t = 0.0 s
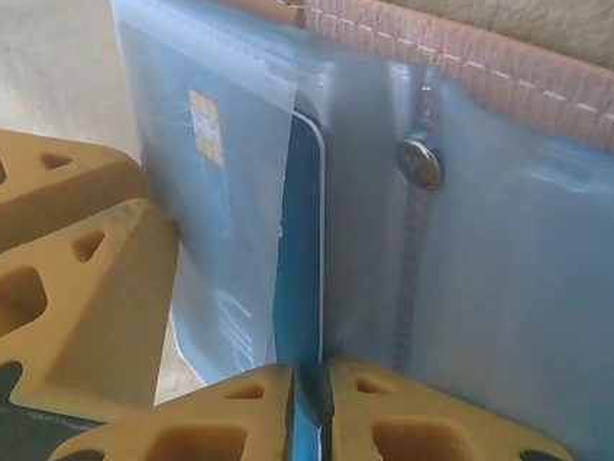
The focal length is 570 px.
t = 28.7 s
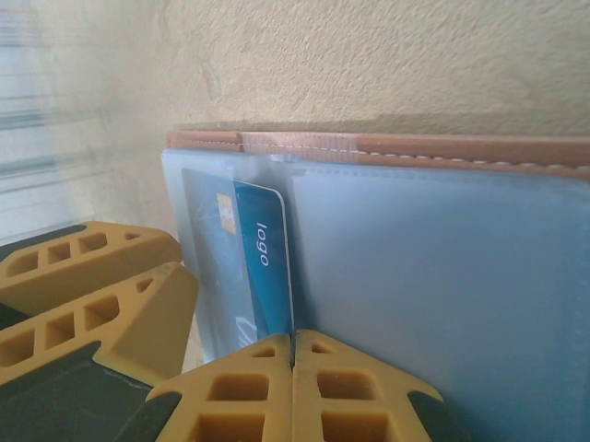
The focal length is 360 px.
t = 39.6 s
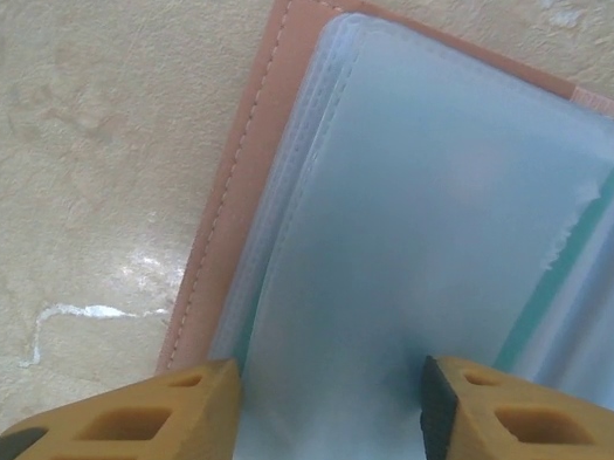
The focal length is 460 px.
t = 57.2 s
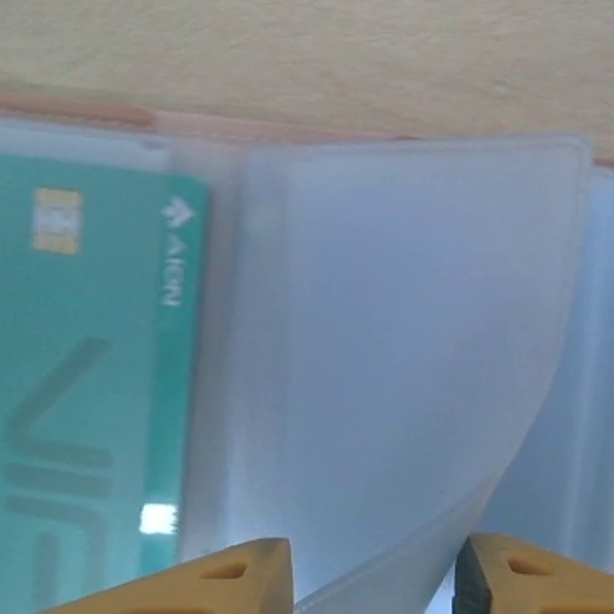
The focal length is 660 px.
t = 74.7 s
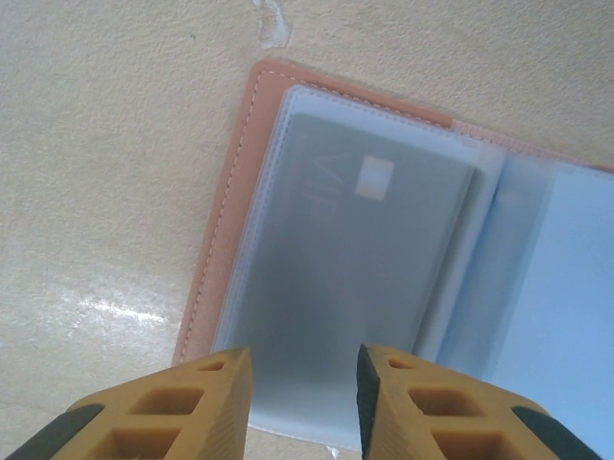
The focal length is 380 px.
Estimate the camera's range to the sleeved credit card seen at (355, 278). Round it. 10 centimetres
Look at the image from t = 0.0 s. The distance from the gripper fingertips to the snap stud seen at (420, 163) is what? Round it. 5 centimetres
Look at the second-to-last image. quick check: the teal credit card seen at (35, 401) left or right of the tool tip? Left
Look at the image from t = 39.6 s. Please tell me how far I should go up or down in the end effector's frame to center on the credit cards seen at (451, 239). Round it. 3 centimetres up
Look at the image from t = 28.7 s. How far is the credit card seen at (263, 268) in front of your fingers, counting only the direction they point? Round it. 1 centimetre
